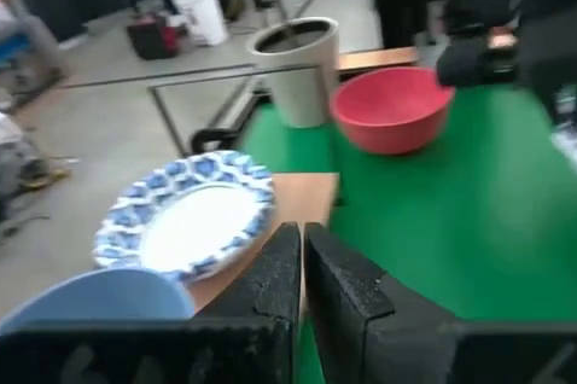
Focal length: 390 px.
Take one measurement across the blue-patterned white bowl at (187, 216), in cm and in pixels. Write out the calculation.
Physical size ≈ 18.1 cm
Edges: (97, 265), (271, 178)
Size in pixels = √((271 − 97)² + (265 − 178)²) = 195 px
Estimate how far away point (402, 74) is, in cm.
54.0
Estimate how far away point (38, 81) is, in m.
4.115
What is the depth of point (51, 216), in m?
2.195
